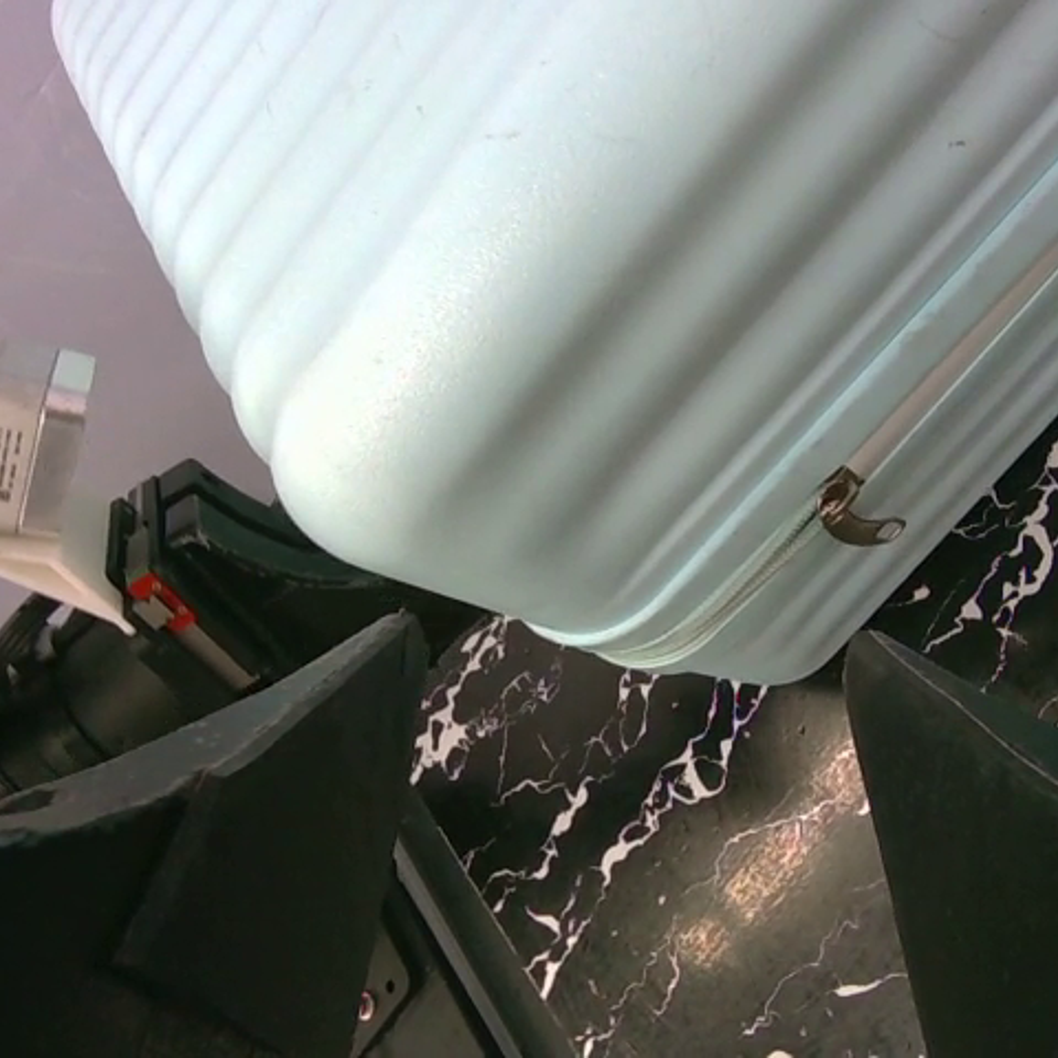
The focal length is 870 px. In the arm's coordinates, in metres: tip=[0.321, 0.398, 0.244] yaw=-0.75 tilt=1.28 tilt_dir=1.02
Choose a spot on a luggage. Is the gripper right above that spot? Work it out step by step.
Luggage: at (629, 325)
Spot straight below the gripper: (964, 758)
Offset right in the picture: about -0.006 m
Offset up in the picture: about 0.074 m
Picture right, in the arm's axes = (cos(yaw), sin(yaw)) = (cos(-0.75), sin(-0.75)) = (0.732, -0.682)
Picture up, in the arm's axes = (-sin(yaw), cos(yaw)) = (0.682, 0.732)
Move = offset right * picture right + offset up * picture up = -0.006 * (0.732, -0.682) + 0.074 * (0.682, 0.732) = (0.046, 0.058) m
New position = tip + move = (0.321, 0.398) + (0.046, 0.058) = (0.367, 0.456) m
Length of the move = sqrt(0.046^2 + 0.058^2) = 0.074 m
Lined up (within 0.02 m)? 0.074 >= 0.02, so no
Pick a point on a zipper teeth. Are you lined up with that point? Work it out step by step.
Zipper teeth: at (717, 611)
Spot straight below the gripper: (964, 758)
Offset right in the picture: about -0.038 m
Offset up in the picture: about 0.037 m
Picture right, in the arm's axes = (cos(yaw), sin(yaw)) = (cos(-0.75), sin(-0.75)) = (0.732, -0.682)
Picture up, in the arm's axes = (-sin(yaw), cos(yaw)) = (0.682, 0.732)
Move = offset right * picture right + offset up * picture up = -0.038 * (0.732, -0.682) + 0.037 * (0.682, 0.732) = (-0.003, 0.053) m
New position = tip + move = (0.321, 0.398) + (-0.003, 0.053) = (0.318, 0.451) m
Length of the move = sqrt((-0.003)^2 + 0.053^2) = 0.053 m
Lined up (within 0.02 m)? 0.053 >= 0.02, so no
